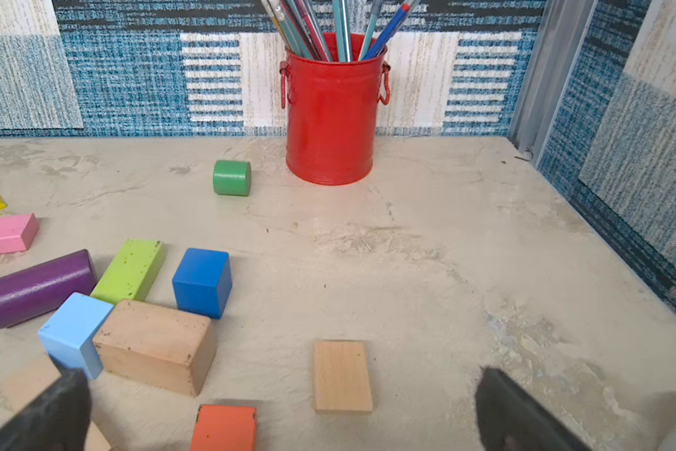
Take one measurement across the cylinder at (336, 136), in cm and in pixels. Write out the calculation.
Physical span ≈ 11.2 cm
Opposite edges: (335, 62), (338, 184)
Span in pixels = sqrt((338 - 335)^2 + (184 - 62)^2) = 122 px
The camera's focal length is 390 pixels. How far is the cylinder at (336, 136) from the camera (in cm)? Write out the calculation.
Distance = focal length * physical span / span in pixels = 390 * 11.2 / 122 = 35.8 cm
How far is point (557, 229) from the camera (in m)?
0.337
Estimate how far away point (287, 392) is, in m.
0.223
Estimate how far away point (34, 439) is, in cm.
7.5
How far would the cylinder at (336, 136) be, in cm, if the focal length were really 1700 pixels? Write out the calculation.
Distance = focal length * physical span / span in pixels = 1700 * 11.2 / 122 = 156.1 cm
